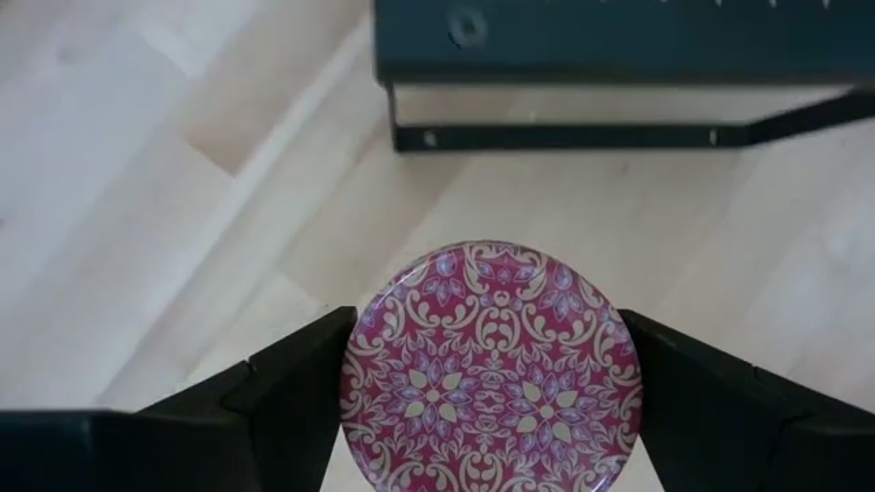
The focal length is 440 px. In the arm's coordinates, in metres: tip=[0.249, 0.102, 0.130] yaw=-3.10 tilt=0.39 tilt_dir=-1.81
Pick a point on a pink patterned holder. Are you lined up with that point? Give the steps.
Pink patterned holder: at (490, 383)
Where the gripper would land: (482, 327)
Error right in the picture ≈ -0.003 m
Error up in the picture ≈ -0.007 m
Picture right, in the arm's axes = (cos(yaw), sin(yaw)) = (cos(-3.10), sin(-3.10)) = (-0.999, -0.042)
Picture up, in the arm's axes = (-sin(yaw), cos(yaw)) = (0.042, -0.999)
Move = error right × picture right + error up × picture up = -0.003 × (-0.999, -0.042) + (-0.007) × (0.042, -0.999) = (0.003, 0.007) m
Goal = tip + move = (0.249, 0.102) + (0.003, 0.007) = (0.252, 0.109) m
Distance to move = √(0.003² + 0.007²) = 0.008 m
Lined up (within 0.02 m)? 0.008 < 0.02, so yes
